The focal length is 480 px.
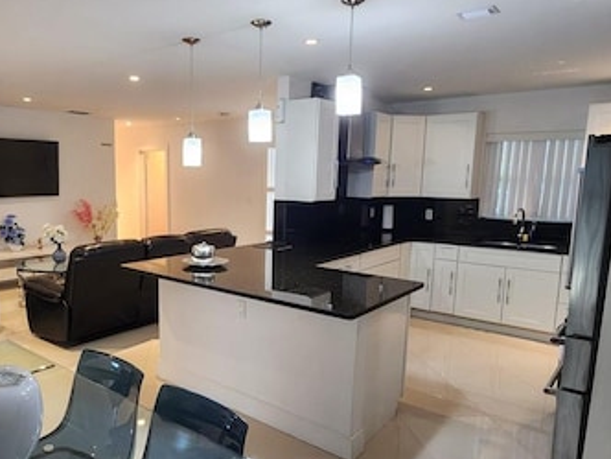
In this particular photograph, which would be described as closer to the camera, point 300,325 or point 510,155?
point 300,325

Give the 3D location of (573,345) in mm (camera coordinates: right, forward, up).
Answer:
(1174, 2366, -533)

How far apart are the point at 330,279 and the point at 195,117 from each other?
5399mm

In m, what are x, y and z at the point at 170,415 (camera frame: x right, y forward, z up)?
(-0.52, 1.73, -0.70)

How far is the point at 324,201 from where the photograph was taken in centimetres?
475

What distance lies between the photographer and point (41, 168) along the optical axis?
261 inches

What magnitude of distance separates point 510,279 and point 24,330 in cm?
474

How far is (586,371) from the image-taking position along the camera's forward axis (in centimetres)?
234

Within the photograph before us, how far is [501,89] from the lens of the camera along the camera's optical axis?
5.35 meters

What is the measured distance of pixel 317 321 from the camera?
2.67 meters

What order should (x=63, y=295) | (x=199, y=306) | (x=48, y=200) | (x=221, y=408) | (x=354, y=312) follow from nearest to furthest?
(x=221, y=408) → (x=354, y=312) → (x=199, y=306) → (x=63, y=295) → (x=48, y=200)

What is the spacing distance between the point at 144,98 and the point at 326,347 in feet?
14.3

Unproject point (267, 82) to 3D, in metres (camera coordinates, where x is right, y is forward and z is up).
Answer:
(-0.42, 4.83, 1.43)

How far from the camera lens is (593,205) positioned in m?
2.28

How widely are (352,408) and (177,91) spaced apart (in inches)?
159

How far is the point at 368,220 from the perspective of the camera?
5665 mm

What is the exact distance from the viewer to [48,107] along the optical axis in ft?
21.3

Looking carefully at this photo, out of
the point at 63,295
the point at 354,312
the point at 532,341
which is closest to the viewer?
the point at 354,312

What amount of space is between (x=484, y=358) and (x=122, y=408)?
3.29m

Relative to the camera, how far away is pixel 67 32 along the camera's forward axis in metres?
3.00

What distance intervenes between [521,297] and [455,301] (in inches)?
23.9

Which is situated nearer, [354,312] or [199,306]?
[354,312]

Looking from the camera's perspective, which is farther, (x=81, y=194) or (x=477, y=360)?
(x=81, y=194)
